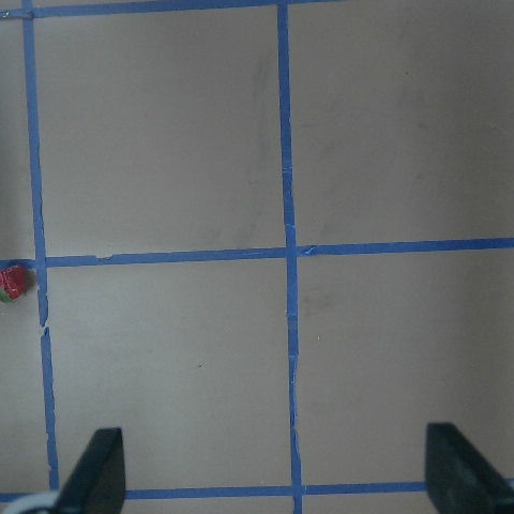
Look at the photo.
* **the strawberry at pixel 8,284 distance along gripper axis:** 297mm.
* **the strawberry at pixel 8,284 left-right offset:** Left 223mm.
* **the strawberry at pixel 8,284 height off gripper centerline, wrist view:** Up 3mm.
